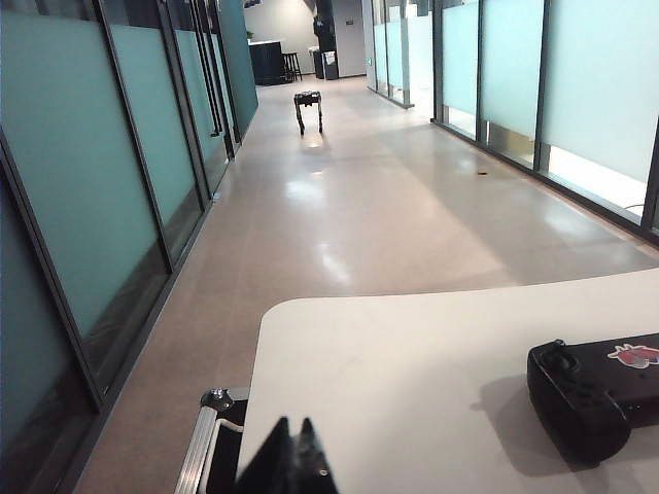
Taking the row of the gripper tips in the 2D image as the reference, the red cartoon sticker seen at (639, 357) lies above it.
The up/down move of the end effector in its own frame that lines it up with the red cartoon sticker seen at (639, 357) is 20.6 centimetres down.
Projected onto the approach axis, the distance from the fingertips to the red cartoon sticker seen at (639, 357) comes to 25.4 centimetres.
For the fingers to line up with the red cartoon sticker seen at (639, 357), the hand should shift 27.3 centimetres right.
